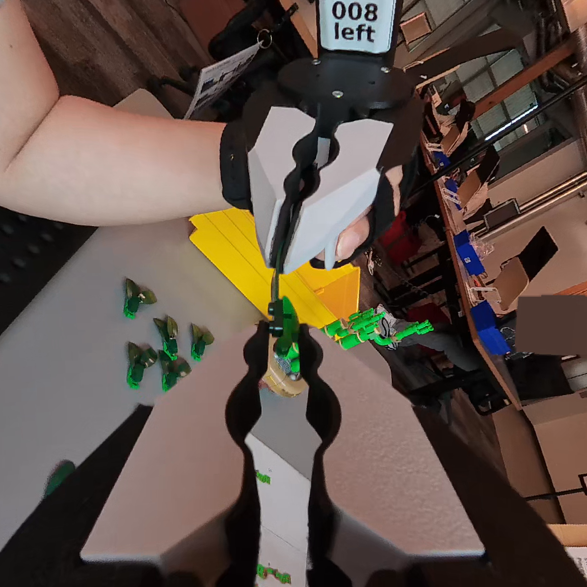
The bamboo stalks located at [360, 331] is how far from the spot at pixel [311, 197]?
approximately 33.7 cm
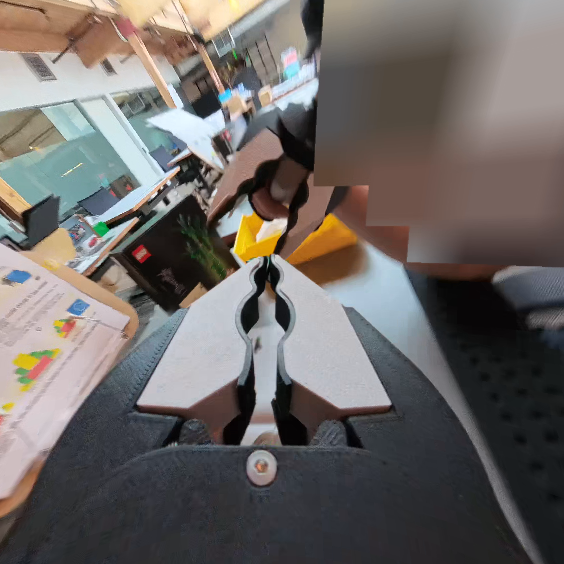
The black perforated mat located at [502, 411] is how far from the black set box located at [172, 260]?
approximately 51.9 cm
